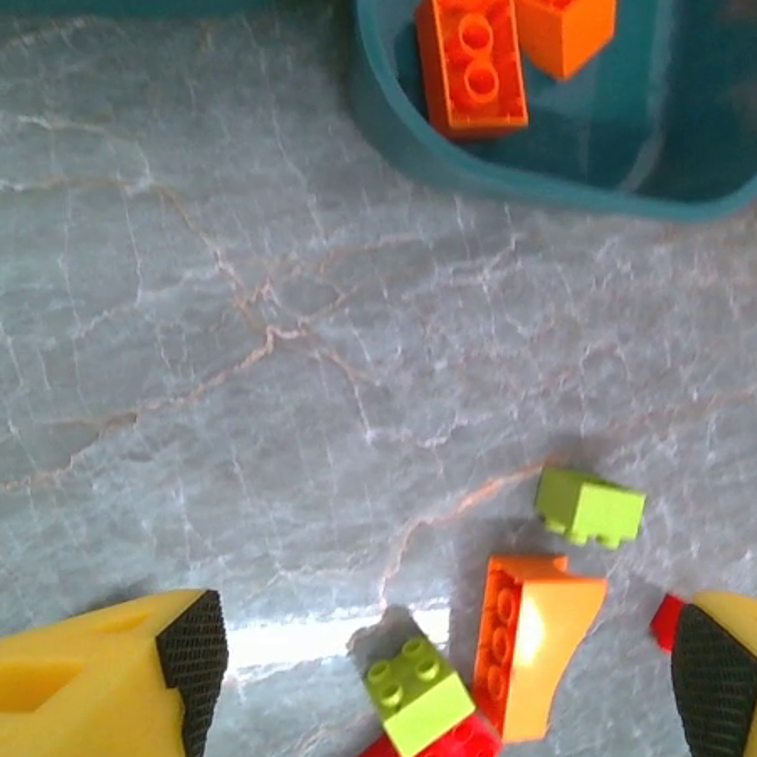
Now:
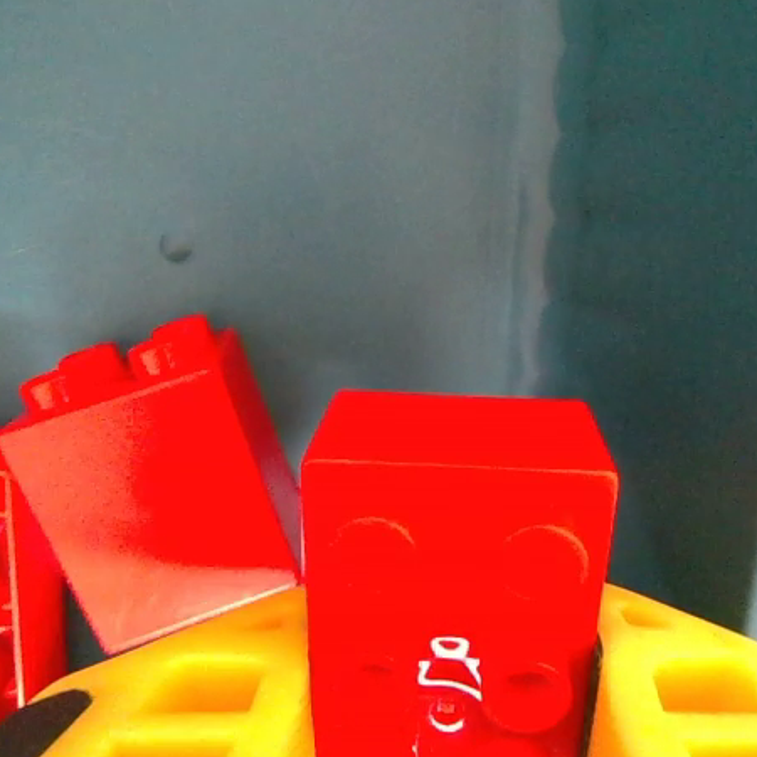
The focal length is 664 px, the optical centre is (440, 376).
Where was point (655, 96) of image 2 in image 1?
out of view
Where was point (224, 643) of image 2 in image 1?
on the gripper
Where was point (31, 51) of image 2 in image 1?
out of view
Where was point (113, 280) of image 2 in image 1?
out of view
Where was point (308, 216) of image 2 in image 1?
out of view
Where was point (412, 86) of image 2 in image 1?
out of view
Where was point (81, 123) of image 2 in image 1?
out of view
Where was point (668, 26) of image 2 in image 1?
out of view
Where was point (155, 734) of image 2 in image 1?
on the gripper
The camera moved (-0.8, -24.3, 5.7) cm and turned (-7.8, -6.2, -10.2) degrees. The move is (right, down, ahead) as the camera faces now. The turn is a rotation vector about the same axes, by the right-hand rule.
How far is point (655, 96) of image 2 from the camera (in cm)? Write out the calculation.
In image 1: out of view, so can't triangulate
Estimated depth ~ 10.3 cm
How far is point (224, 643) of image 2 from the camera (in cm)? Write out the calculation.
In image 1: it moves with the camera, so can't triangulate
Estimated depth ~ 7.2 cm
